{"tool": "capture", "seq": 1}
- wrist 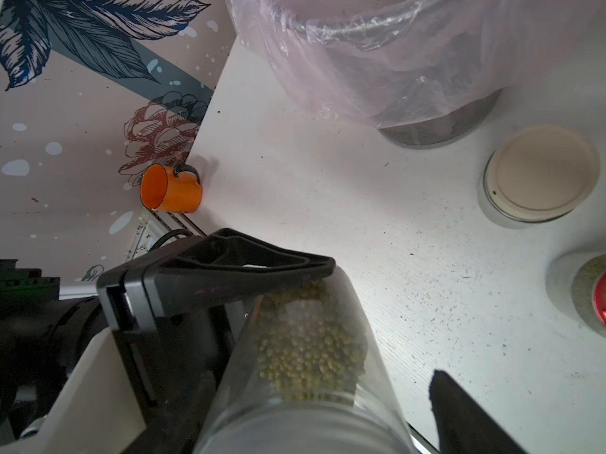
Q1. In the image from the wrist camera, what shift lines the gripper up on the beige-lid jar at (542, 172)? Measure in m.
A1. 0.196 m right, then 0.025 m up

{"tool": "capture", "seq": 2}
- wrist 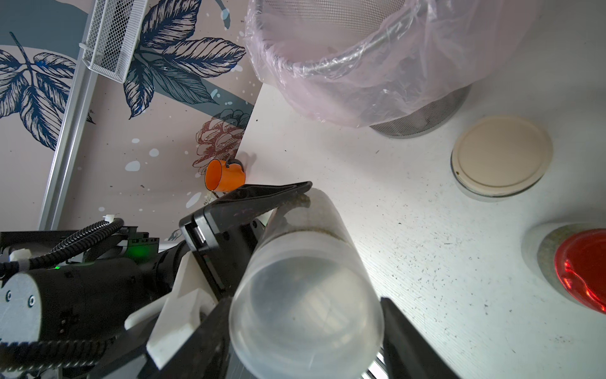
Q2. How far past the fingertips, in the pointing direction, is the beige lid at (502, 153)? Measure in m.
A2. Around 0.154 m

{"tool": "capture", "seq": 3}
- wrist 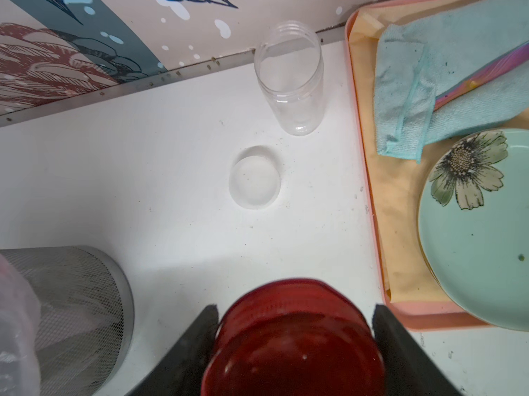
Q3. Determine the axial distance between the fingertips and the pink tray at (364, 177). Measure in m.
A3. Around 0.202 m

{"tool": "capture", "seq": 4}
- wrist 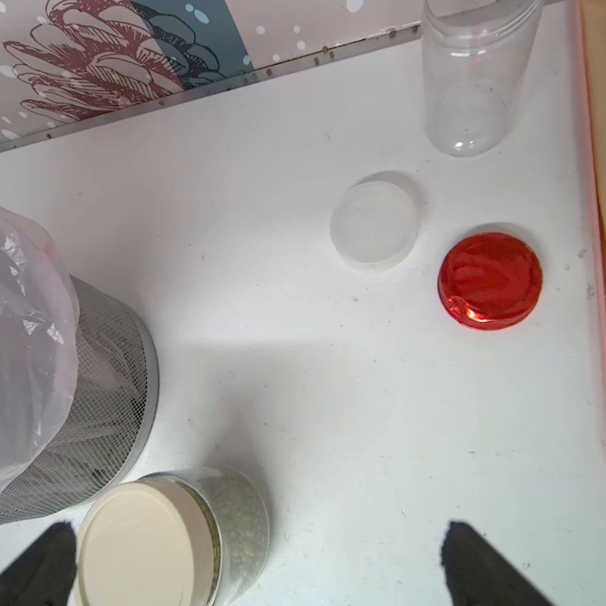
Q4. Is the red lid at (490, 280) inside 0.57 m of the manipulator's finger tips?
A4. Yes

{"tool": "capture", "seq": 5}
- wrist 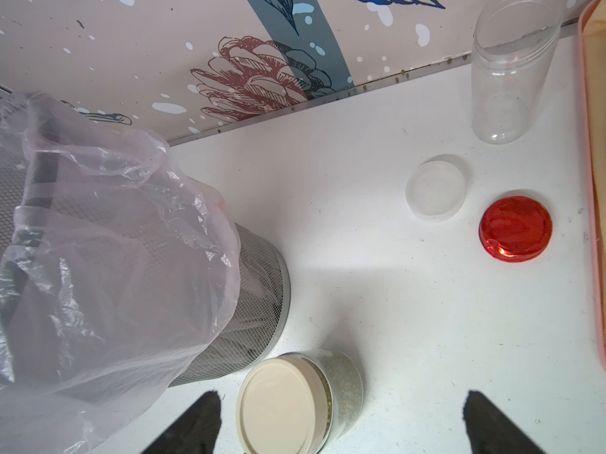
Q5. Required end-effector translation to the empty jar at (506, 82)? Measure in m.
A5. 0.140 m right, then 0.098 m up, then 0.211 m forward

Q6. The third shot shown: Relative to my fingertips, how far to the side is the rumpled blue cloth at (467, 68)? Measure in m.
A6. 0.211 m right

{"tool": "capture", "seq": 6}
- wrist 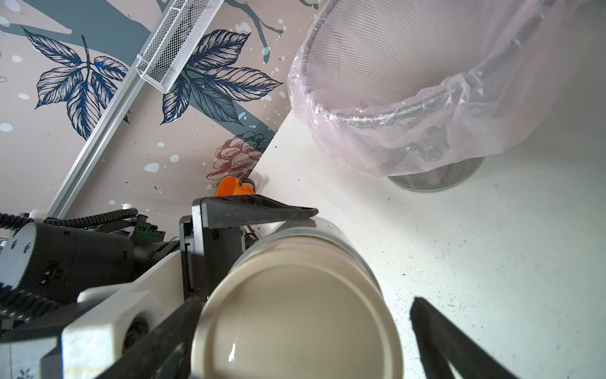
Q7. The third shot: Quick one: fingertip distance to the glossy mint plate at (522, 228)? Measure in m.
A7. Around 0.304 m

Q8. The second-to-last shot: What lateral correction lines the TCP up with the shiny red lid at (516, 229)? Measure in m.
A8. 0.176 m right

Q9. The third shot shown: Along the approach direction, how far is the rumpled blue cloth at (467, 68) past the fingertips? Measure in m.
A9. Around 0.260 m

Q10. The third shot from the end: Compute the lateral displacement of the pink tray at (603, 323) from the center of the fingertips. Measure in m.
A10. 0.212 m right

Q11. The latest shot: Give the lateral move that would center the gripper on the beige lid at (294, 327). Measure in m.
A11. 0.004 m left

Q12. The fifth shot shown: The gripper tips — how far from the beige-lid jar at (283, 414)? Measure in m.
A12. Around 0.159 m

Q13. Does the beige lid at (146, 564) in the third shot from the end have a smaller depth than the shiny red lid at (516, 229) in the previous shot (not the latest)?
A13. Yes

